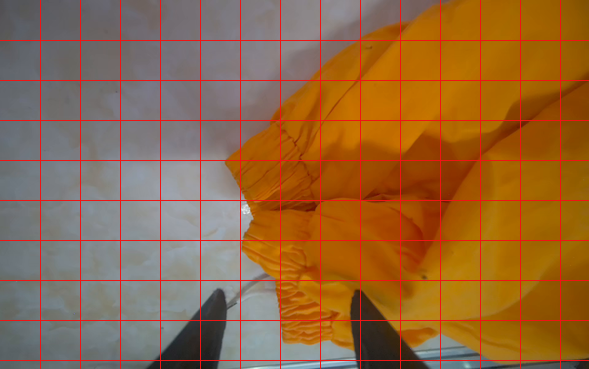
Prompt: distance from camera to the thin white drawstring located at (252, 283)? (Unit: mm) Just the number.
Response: 199

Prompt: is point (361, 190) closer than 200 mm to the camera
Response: yes

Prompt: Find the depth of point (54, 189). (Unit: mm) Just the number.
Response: 158

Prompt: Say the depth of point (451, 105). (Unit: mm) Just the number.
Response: 120

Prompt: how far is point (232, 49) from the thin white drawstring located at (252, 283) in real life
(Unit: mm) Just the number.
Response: 182

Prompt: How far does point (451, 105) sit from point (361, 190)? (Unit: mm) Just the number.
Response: 69

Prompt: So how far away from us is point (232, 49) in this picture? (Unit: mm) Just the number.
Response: 131

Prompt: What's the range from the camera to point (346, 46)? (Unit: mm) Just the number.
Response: 131

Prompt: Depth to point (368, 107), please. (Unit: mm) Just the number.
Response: 119

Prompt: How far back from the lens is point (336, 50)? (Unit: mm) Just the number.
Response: 133

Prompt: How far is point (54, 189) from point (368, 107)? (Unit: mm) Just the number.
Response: 233

